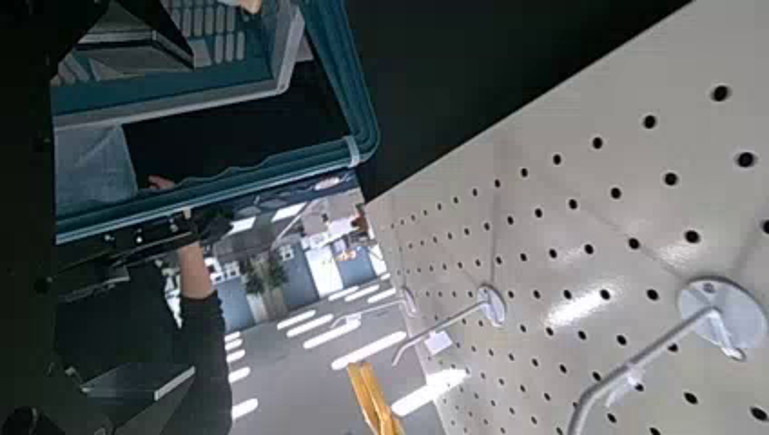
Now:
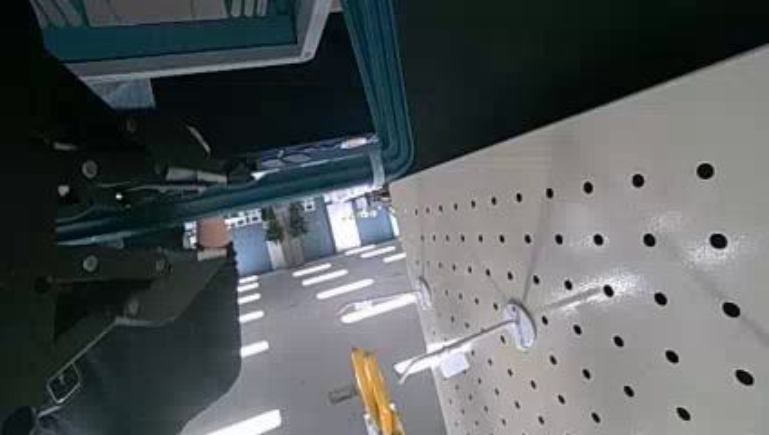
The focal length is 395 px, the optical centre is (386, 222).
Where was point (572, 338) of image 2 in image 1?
[534, 303]
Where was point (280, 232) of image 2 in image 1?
[259, 284]
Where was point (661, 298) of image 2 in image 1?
[589, 248]
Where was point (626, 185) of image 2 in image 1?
[550, 165]
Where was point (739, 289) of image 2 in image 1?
[635, 226]
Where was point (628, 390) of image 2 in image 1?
[582, 335]
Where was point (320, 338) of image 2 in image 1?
[311, 387]
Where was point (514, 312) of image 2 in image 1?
[485, 294]
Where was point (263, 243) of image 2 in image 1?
[244, 298]
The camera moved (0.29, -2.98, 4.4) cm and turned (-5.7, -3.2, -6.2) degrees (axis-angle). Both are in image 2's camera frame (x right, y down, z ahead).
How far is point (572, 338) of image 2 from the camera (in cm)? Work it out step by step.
Match in image 1: (534, 303)
Lens distortion: small
With the camera's turn undone = (534, 303) rotated by (5.7, 3.2, 6.2) degrees = (549, 281)
Shift in y = 281 - 338 = -57 px
Pixels from centre = 281 - 222 = 59 px
Depth = (focal length * move down - pixels from centre * move ahead) / shift = (395 * (-2.98) - 59 * 4.4) / (-57) = (-1177.1 - 259.6) / (-57) = -1436.7 / (-57) = 25.2 cm
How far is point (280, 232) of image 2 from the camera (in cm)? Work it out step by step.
Match in image 1: (259, 284)
Lens distortion: small
With the camera's turn undone = (259, 284) rotated by (5.7, 3.2, 6.2) degrees = (280, 231)
Shift in y = 231 - 232 = -1 px, too small to triangulate
Estimated depth ≈ 589.9 cm
